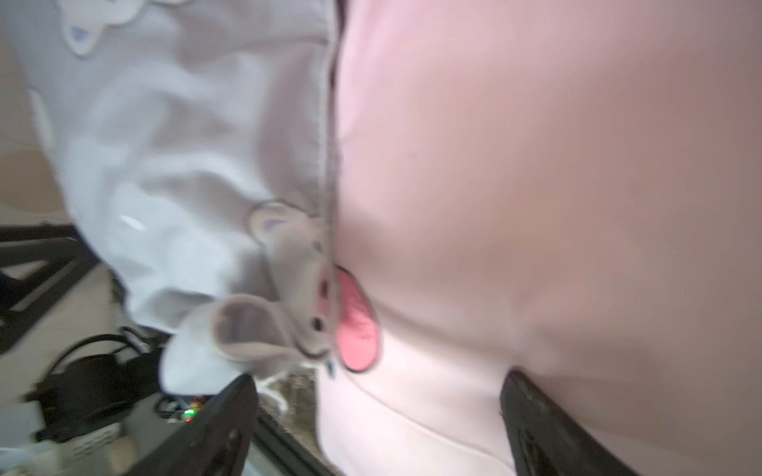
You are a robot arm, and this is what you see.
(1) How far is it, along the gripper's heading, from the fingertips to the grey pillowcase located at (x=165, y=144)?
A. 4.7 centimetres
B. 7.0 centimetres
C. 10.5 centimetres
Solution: A. 4.7 centimetres
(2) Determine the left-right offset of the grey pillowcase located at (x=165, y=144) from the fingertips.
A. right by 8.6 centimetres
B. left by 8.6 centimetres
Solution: B. left by 8.6 centimetres
